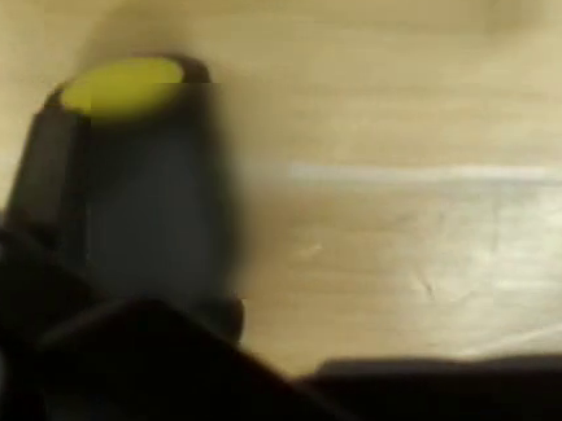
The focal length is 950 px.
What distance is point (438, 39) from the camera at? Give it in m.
0.187
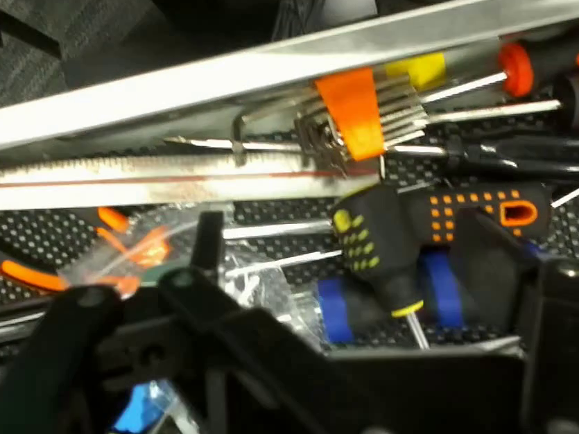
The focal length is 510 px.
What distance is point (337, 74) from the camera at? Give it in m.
0.293
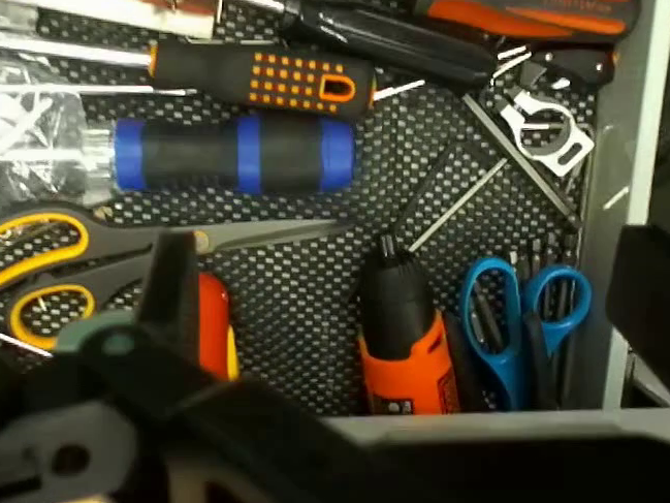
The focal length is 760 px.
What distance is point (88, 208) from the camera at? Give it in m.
0.444
